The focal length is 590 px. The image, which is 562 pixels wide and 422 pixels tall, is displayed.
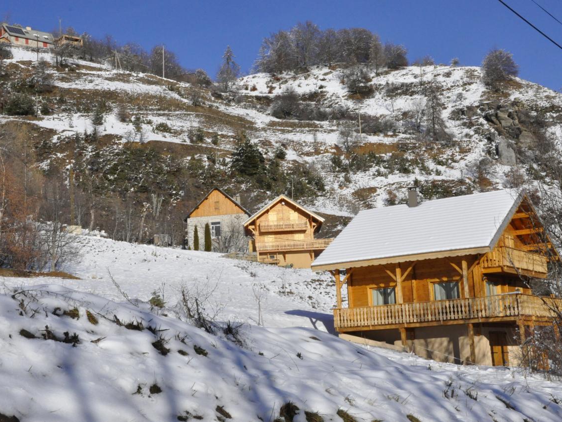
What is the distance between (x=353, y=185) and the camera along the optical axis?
66.2 metres

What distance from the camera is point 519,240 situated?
25.4 meters

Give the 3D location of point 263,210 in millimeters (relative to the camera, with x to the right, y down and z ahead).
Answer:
(-1305, -56, 44496)

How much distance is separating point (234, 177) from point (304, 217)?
20.6m

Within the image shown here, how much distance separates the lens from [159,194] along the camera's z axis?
2367 inches

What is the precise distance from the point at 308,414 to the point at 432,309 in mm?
15867

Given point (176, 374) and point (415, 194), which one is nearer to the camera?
point (176, 374)

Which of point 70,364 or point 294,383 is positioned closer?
point 70,364

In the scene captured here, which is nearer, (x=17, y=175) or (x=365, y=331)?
(x=365, y=331)

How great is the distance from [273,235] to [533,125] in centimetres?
4354

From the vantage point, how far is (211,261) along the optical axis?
38.2m

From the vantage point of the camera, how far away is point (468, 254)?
2024 cm

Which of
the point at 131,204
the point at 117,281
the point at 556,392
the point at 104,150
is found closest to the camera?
the point at 556,392

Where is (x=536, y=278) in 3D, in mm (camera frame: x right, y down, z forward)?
(10401, 2731, 23816)

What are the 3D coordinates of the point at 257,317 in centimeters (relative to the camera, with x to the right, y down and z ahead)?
(-91, 411, 2272)

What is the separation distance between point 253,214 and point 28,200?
25484 mm

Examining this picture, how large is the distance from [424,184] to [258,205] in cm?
1818

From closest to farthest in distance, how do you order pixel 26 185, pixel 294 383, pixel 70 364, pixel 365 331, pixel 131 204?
pixel 70 364
pixel 294 383
pixel 365 331
pixel 26 185
pixel 131 204

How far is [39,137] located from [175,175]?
17.2 meters

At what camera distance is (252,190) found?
6237cm

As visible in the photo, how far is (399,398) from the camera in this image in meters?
6.58

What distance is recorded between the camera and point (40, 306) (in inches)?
227

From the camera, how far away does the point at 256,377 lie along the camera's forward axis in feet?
20.3
